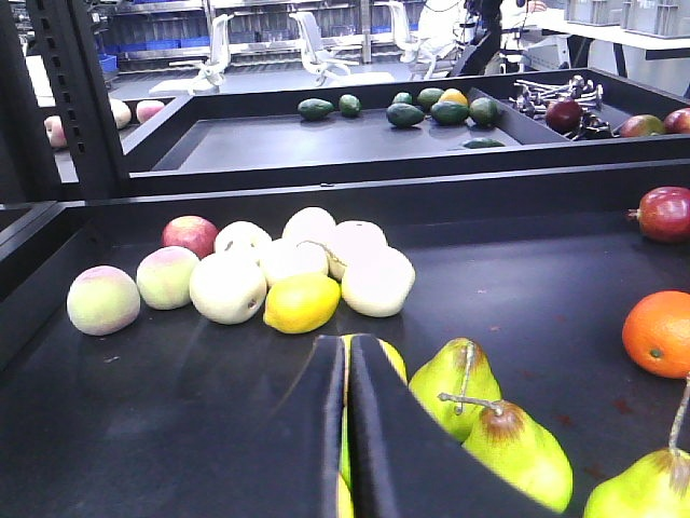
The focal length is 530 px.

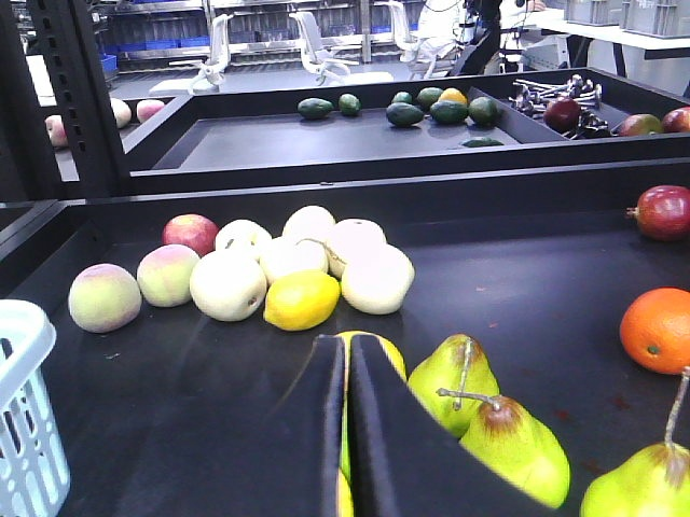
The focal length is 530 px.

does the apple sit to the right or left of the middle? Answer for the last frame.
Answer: left
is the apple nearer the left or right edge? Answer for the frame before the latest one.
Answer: left
